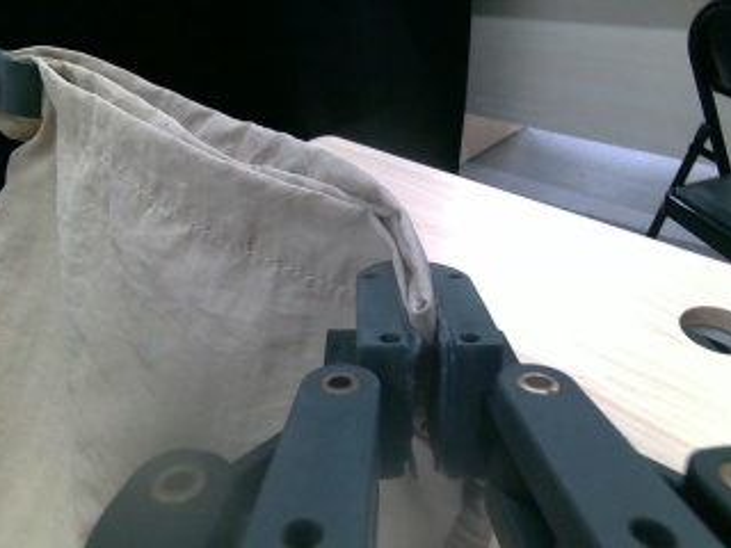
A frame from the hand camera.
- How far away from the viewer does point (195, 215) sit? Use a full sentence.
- The camera sees point (195, 215) at a depth of 158 mm.
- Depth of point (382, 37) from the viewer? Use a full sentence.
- The camera's distance to point (382, 37) comes out to 1240 mm.
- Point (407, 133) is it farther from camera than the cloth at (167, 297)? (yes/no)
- Yes
